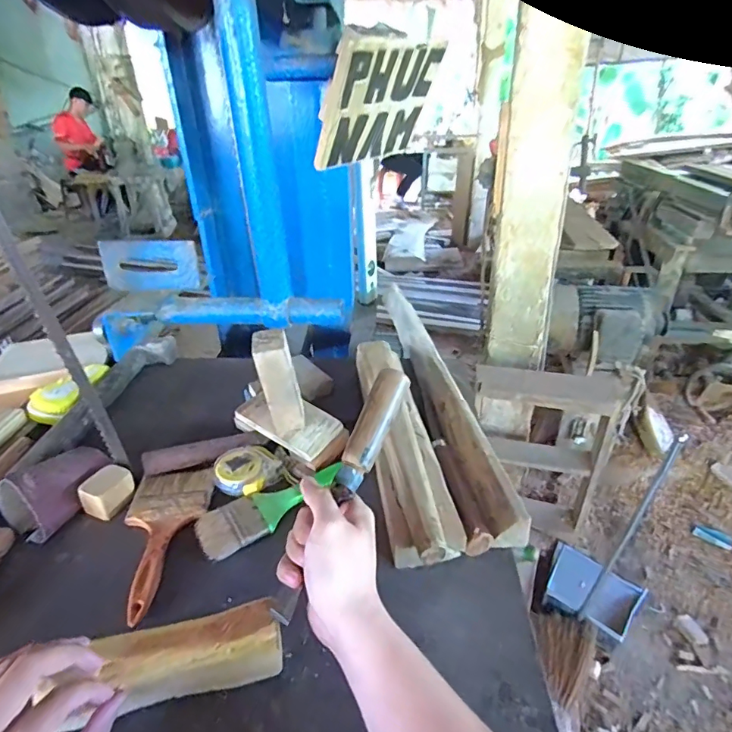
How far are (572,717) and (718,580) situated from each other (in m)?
0.665

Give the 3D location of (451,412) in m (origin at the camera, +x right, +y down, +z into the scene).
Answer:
(0.118, 0.064, 0.645)

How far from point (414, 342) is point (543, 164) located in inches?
22.72

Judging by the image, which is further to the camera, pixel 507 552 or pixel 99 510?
pixel 99 510

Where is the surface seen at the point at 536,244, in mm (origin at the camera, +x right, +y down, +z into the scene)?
(423, -303, 1161)

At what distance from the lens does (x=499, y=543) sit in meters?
0.476

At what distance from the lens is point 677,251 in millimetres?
1478

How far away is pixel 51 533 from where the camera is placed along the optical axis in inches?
20.22

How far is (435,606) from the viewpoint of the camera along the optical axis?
44.0cm

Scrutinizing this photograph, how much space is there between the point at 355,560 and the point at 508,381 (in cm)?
95.7

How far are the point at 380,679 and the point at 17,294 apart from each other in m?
2.087

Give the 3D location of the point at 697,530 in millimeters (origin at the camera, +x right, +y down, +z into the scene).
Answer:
(1041, 518, 1466)

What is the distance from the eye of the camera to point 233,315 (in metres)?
0.465

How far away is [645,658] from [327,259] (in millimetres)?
1188

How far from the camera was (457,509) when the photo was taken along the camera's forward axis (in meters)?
0.497

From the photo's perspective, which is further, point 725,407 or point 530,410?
point 725,407

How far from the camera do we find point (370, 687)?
12.53 inches

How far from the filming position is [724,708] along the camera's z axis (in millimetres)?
1049

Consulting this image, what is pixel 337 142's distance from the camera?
0.572 metres

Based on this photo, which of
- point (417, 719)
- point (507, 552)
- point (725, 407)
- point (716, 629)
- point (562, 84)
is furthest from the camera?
point (725, 407)

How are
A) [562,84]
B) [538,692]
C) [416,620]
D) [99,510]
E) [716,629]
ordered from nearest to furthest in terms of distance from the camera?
[538,692], [416,620], [99,510], [562,84], [716,629]

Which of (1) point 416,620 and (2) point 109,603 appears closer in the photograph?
(1) point 416,620

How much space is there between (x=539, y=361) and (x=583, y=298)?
0.293 m
